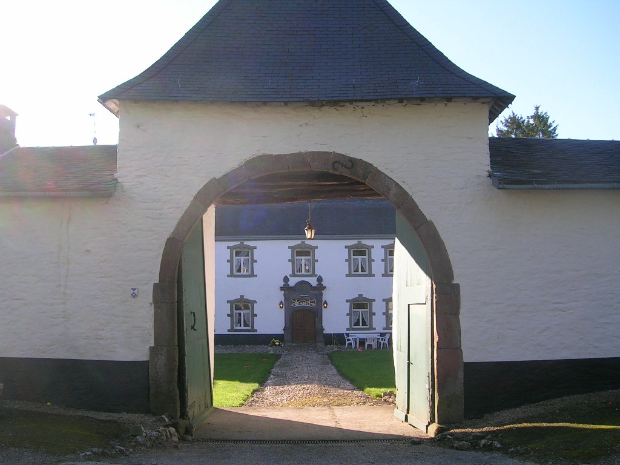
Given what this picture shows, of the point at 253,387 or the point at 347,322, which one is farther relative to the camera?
the point at 347,322

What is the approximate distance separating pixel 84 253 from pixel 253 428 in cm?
343

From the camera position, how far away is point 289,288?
29375mm

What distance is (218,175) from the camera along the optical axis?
28.3 ft

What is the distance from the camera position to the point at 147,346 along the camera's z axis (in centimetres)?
832

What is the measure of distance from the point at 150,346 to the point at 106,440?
1.54m

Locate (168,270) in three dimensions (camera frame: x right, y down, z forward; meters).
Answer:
(-1.84, 0.50, 8.42)

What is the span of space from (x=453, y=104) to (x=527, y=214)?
174cm

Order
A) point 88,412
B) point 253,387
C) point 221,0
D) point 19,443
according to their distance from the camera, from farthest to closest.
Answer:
point 253,387, point 221,0, point 88,412, point 19,443

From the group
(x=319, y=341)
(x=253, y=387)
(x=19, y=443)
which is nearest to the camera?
(x=19, y=443)

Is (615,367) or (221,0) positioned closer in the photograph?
(615,367)

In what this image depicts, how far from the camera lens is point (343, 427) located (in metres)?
9.52

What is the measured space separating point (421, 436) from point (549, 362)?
1888mm

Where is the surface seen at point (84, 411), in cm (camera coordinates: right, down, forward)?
(-283, 225, 816)

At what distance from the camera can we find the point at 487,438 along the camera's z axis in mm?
7332

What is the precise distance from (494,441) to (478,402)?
1.07 meters

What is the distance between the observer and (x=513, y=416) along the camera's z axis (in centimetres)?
791

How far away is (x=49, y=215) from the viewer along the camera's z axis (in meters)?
8.63

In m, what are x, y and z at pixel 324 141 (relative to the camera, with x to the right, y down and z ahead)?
(0.19, -1.21, 8.66)

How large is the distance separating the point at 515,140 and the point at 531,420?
4.61m

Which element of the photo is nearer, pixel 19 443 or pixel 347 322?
pixel 19 443

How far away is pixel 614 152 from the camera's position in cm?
980

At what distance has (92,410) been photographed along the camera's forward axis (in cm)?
823
